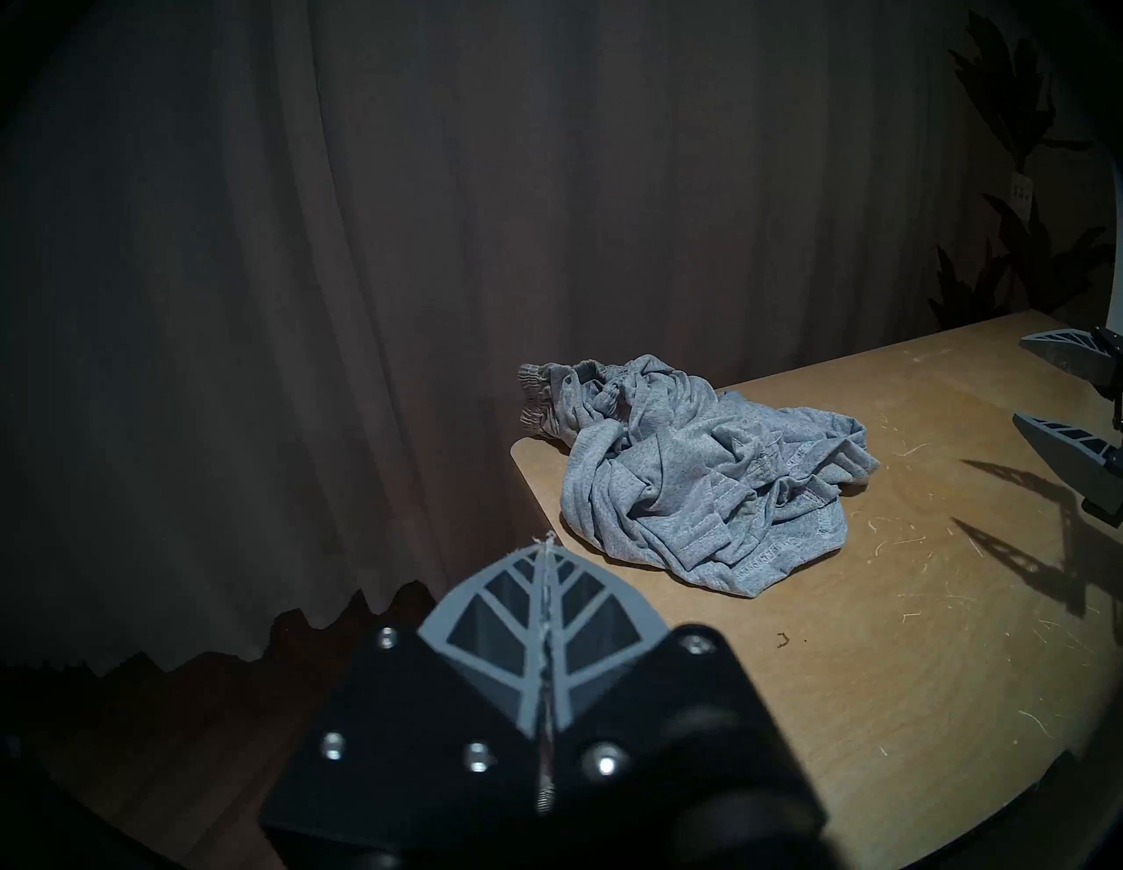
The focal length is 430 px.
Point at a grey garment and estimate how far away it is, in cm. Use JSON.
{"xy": [692, 481], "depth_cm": 22.7}
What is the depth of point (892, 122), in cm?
87.2
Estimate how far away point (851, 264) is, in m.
1.03
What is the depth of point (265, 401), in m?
0.75
